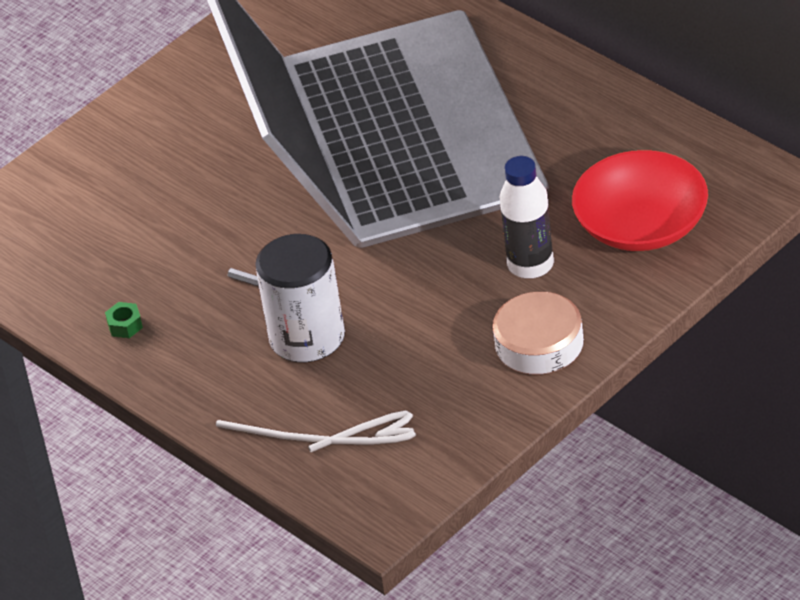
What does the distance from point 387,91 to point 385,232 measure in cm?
21.1

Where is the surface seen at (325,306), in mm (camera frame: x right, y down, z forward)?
(-71, 6, 3444)

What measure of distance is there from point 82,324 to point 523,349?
0.453 m

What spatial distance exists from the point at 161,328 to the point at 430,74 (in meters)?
0.429

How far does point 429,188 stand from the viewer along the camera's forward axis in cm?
362.6

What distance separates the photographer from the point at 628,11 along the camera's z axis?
3743mm

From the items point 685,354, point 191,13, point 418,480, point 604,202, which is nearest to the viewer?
point 418,480

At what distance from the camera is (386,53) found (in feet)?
12.401

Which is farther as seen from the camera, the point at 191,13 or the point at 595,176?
the point at 191,13

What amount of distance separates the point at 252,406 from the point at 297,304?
0.364ft

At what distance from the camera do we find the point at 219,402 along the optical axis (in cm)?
346.2

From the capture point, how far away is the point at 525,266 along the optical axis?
138.88 inches

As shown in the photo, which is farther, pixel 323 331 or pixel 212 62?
pixel 212 62

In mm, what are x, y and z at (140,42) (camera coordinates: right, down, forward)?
(-351, -348, 4852)

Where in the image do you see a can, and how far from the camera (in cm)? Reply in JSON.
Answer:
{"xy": [538, 333], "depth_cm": 343.4}

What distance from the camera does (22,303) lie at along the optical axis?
358.8 cm

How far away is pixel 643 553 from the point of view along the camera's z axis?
162.14 inches

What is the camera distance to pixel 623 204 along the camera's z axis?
3593 mm
